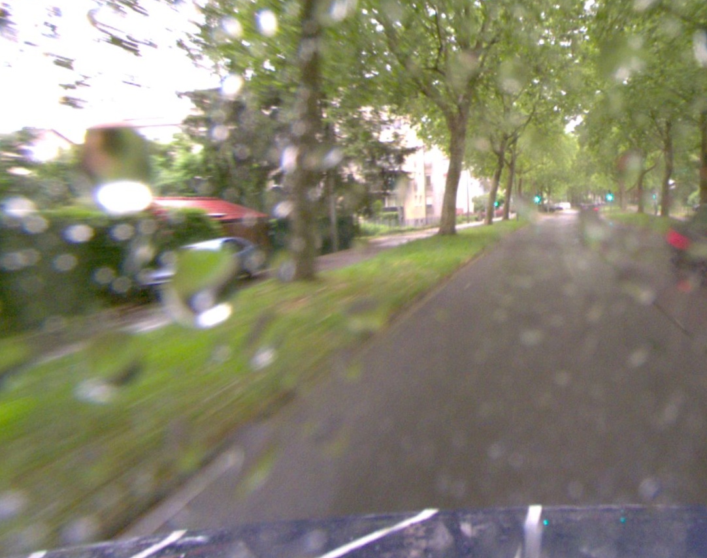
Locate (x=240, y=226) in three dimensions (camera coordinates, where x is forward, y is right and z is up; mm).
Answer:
(23529, -3626, 1940)

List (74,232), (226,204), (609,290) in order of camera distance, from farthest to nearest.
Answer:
(226,204), (74,232), (609,290)

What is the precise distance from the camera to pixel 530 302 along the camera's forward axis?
31.5 feet

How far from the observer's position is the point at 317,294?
1113cm

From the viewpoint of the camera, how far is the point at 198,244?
68.9 ft

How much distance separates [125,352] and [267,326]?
62.6 inches

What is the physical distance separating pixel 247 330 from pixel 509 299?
14.1 ft

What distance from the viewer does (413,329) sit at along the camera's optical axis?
8345 millimetres

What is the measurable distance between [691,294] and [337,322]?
5835 mm

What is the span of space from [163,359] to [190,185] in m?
27.0

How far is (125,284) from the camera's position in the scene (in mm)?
17967

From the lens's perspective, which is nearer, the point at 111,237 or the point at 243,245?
the point at 111,237

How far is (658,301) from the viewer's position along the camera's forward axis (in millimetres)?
8927

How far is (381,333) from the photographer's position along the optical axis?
26.7ft

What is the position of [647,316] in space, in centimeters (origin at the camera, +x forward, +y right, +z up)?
(776, 414, -61)

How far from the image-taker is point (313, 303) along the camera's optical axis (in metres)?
10.4

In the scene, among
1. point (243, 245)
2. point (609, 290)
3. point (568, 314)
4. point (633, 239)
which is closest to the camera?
point (568, 314)

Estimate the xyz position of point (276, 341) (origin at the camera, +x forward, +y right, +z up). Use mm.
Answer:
(7621, -751, -697)

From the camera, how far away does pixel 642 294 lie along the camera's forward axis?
9.69 meters

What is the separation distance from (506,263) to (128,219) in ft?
32.5

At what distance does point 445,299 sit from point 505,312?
1.87m

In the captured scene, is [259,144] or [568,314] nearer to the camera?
[568,314]

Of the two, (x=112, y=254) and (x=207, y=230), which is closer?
(x=112, y=254)
